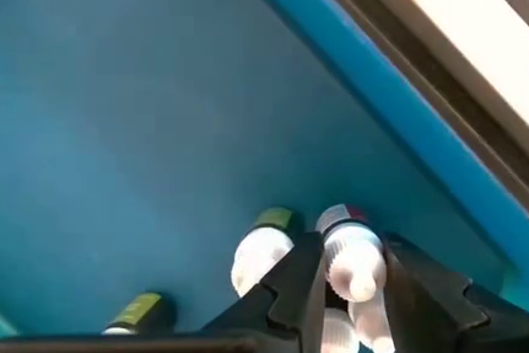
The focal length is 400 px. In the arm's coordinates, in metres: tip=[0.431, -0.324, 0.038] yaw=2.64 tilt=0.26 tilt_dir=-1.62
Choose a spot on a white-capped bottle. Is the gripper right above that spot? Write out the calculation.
White-capped bottle: pixel (354, 265)
Where the gripper would land: (354, 247)
Error right in the image ≈ 0.000 m
Error up in the image ≈ 0.000 m
Image right, in the arm's axes = (cos(yaw), sin(yaw)) = (cos(2.64), sin(2.64)) = (-0.877, 0.481)
Image up, in the arm's axes = (-sin(yaw), cos(yaw)) = (-0.481, -0.877)
Move = error right * image right + error up * image up = 0.000 * (-0.877, 0.481) + 0.000 * (-0.481, -0.877) = (0.000, 0.000) m
New position = tip + move = (0.431, -0.324) + (0.000, 0.000) = (0.431, -0.324) m
Distance to move = sqrt(0.000^2 + 0.000^2) = 0.000 m
Lined up (within 0.02 m)? 0.000 < 0.02, so yes
